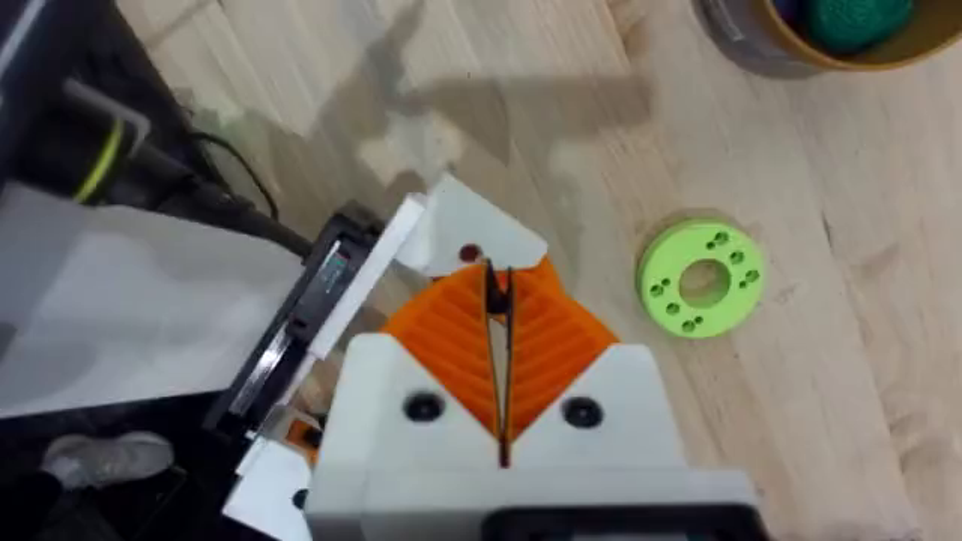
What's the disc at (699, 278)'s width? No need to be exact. 0.09 meters
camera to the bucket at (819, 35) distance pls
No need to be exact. 0.32 meters
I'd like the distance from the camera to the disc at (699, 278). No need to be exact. 0.41 meters
